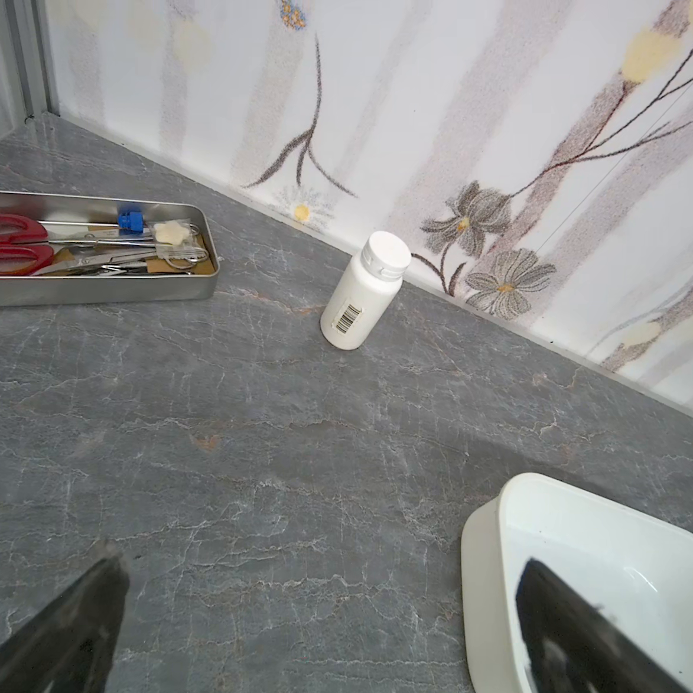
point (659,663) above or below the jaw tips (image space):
Below.
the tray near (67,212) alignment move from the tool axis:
Left 215 mm, up 33 mm.
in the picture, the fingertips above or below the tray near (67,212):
Below.
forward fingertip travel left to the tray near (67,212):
296 mm.
